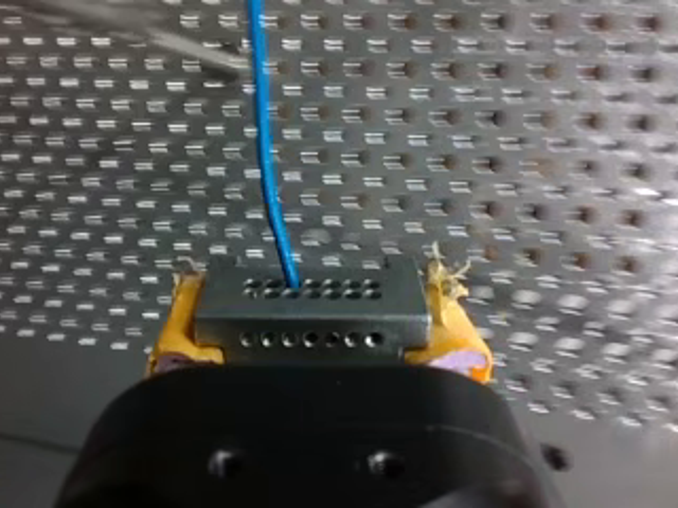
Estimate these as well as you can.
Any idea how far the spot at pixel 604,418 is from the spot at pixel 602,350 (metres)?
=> 0.034 m
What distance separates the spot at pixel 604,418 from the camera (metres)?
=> 0.315 m
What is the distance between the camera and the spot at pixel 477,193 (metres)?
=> 0.310 m
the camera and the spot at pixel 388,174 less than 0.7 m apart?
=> yes
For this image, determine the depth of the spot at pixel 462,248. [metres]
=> 0.317 m
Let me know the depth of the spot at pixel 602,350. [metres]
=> 0.310 m
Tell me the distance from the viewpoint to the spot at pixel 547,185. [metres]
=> 0.303 m
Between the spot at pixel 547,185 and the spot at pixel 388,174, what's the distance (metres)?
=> 0.074 m
